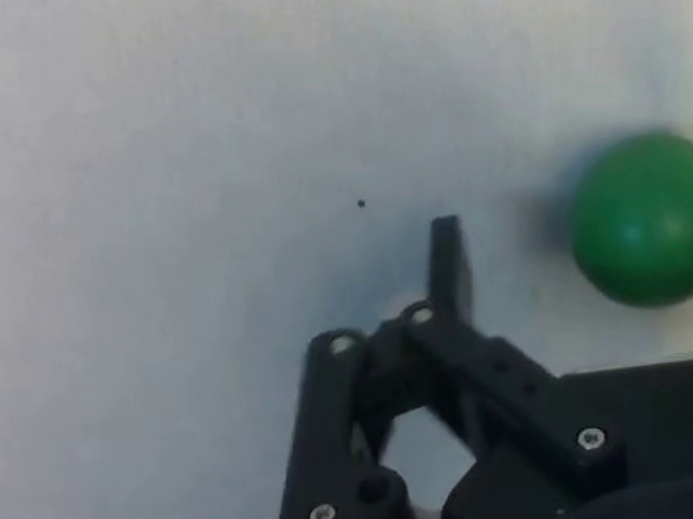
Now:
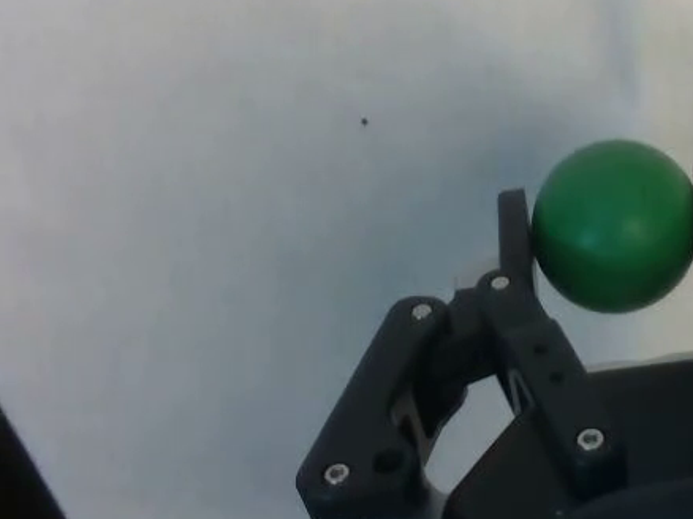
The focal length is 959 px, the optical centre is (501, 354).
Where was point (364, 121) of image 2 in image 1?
[360, 202]
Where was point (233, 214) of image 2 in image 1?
[206, 304]
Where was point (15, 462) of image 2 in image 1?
out of view
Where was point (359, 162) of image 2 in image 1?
[354, 248]
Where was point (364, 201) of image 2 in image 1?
[359, 291]
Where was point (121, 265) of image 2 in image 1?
[75, 358]
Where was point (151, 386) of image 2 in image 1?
[112, 486]
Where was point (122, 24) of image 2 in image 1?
[72, 95]
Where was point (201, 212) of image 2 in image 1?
[169, 302]
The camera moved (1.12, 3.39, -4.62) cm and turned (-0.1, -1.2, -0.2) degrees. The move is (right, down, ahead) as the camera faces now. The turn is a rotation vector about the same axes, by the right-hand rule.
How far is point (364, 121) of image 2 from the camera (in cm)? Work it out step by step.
Match in image 1: (360, 202)
Lens distortion: small
Without the rotation = (360, 202) rotated by (0.1, 1.2, 0.2) degrees = (381, 200)
Parallax in y = 200 − 121 = 79 px
Pixels from centre = 200 − 354 = -154 px
Depth = (focal length × move down − pixels from centre × move ahead) ÷ parallax = (959 × 3.39 − (-154) × (-4.62)) ÷ 79 = (3251.01 − 711.48) ÷ 79 = 2539.53 ÷ 79 = 32.1 cm
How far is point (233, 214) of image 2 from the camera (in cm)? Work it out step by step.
Match in image 1: (206, 304)
Lens distortion: small
Without the rotation = (206, 304) rotated by (0.1, 1.2, 0.2) degrees = (228, 302)
Parallax in y = 302 − 214 = 88 px
Pixels from centre = 302 − 354 = -52 px
Depth = (focal length × move down − pixels from centre × move ahead) ÷ parallax = (959 × 3.39 − (-52) × (-4.62)) ÷ 88 = (3251.01 − 240.24) ÷ 88 = 3010.77 ÷ 88 = 34.2 cm
